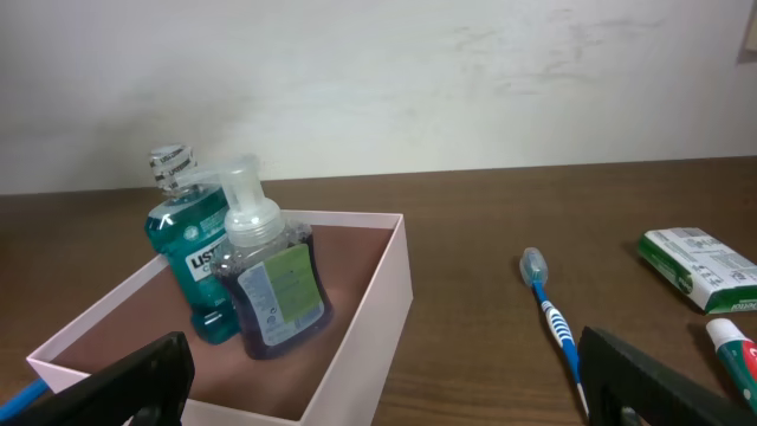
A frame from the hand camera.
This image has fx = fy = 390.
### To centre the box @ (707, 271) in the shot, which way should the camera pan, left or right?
Right.

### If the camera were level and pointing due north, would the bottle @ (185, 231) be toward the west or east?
West.

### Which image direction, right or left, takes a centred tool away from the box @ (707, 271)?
Left.

